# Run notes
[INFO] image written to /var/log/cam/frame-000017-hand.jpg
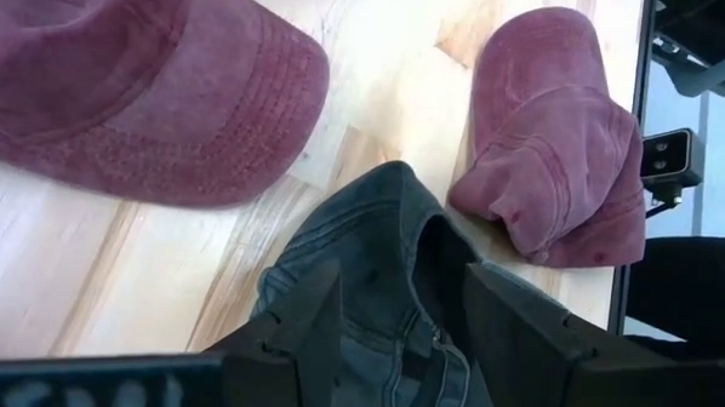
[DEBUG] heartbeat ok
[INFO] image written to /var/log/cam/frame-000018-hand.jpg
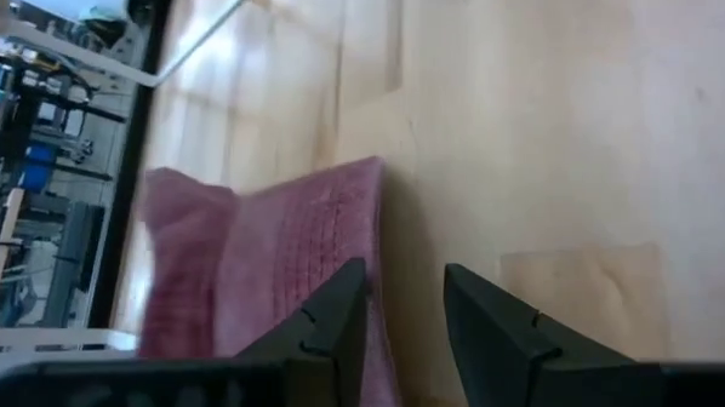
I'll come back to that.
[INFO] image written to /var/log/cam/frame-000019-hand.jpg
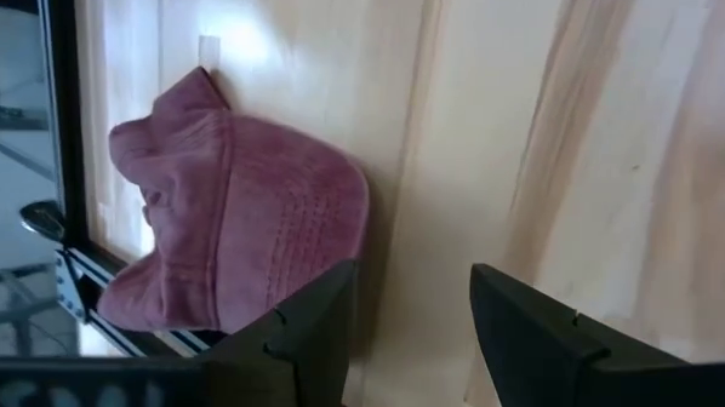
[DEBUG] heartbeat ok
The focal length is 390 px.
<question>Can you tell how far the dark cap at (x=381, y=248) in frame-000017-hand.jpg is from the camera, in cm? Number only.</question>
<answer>23.6</answer>
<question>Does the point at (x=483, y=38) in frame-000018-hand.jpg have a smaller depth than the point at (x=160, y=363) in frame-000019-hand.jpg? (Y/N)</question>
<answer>N.</answer>
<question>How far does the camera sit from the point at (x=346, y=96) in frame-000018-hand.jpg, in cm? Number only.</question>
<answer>21.0</answer>
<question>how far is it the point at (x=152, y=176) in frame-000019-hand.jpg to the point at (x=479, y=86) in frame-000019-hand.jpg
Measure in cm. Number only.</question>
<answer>18.6</answer>
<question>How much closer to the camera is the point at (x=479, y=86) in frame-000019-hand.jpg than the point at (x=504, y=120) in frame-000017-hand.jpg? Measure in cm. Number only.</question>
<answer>12.5</answer>
